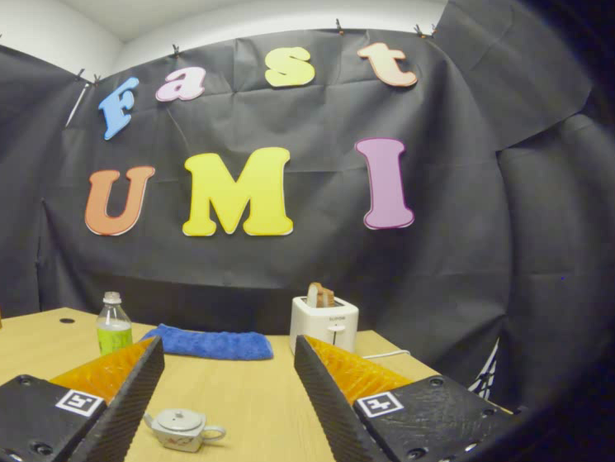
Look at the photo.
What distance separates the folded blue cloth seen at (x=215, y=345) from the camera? 58.5 cm
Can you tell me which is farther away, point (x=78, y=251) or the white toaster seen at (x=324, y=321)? point (x=78, y=251)
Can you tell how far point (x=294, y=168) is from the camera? 76.7 cm
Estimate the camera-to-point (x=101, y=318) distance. 29.8 cm
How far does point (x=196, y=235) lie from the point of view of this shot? 74.1 cm
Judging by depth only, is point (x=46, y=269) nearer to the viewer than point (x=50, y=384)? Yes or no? no
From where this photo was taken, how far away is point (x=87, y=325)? 53.7 cm
